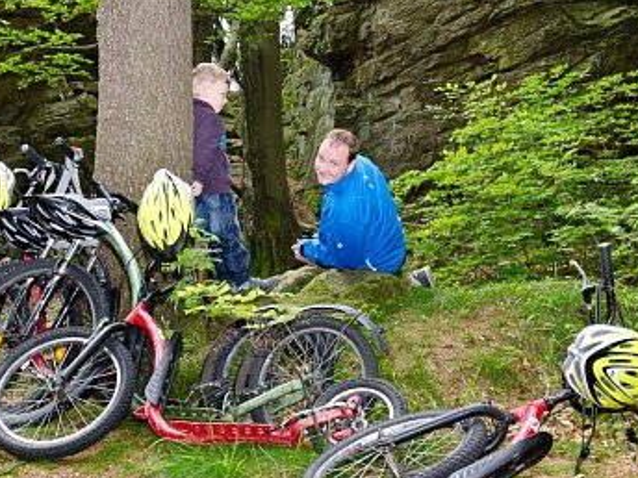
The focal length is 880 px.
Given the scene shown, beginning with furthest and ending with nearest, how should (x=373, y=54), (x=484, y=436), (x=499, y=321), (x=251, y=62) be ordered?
1. (x=373, y=54)
2. (x=251, y=62)
3. (x=499, y=321)
4. (x=484, y=436)

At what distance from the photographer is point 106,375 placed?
519 centimetres

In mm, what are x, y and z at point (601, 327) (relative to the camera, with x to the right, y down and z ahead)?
(1228, 383, 3810)

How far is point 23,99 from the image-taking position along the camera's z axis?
19.6 metres

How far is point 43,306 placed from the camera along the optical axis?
17.5 ft

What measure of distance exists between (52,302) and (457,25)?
13204mm

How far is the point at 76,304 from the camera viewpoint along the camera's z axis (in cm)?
547

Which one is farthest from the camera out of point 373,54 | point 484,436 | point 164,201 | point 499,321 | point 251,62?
point 373,54

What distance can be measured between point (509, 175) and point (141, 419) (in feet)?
15.3

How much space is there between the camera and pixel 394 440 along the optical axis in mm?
4388

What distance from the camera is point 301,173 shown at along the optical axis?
66.6 ft

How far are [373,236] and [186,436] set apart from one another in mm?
2198

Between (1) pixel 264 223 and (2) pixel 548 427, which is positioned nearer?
(2) pixel 548 427

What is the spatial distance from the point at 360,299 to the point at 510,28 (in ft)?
37.5

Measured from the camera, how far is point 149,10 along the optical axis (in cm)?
612

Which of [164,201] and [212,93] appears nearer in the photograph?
[164,201]

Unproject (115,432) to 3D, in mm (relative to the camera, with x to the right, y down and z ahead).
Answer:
(-1250, 1195, 5415)

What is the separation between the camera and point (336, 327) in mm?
5363

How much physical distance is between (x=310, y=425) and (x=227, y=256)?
83.4 inches

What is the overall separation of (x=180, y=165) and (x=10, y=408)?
78.1 inches

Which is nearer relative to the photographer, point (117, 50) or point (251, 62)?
point (117, 50)

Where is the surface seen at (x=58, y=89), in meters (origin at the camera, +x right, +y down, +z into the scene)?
(-5.48, -3.13, 18.83)

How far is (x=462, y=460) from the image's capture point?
13.9 ft
